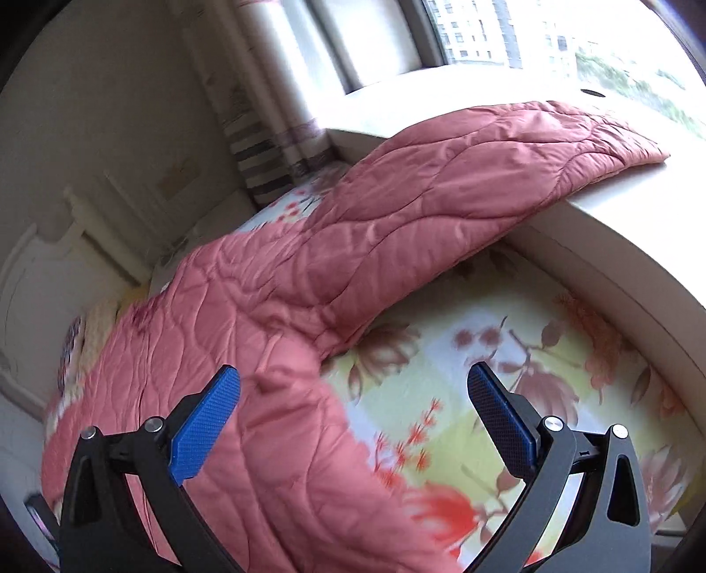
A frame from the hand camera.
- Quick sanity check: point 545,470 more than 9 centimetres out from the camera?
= nope
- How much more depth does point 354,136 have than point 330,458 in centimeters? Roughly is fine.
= 19
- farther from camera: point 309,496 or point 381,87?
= point 381,87
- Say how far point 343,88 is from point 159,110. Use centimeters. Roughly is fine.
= 70
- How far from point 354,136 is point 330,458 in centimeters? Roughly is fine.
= 35
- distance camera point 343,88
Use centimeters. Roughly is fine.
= 54
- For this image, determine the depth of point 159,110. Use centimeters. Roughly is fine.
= 63
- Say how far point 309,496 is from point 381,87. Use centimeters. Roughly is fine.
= 62
